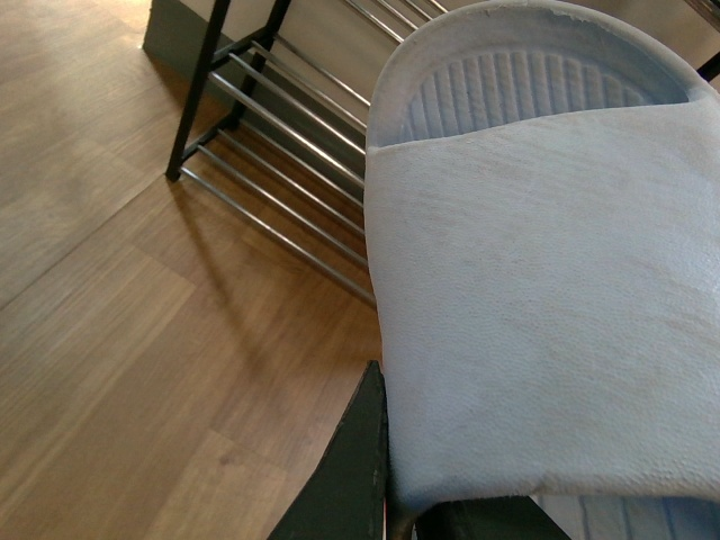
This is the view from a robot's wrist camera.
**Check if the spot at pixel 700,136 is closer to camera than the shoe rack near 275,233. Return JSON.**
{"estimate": true}

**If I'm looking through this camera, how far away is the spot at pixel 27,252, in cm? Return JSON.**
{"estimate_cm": 50.2}

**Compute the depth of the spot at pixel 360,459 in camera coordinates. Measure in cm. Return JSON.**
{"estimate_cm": 6.5}

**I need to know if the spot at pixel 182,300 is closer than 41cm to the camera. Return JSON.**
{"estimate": false}

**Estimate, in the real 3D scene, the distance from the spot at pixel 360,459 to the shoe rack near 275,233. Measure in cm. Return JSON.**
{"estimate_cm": 63.7}

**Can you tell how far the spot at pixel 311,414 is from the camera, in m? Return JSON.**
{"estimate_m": 0.558}

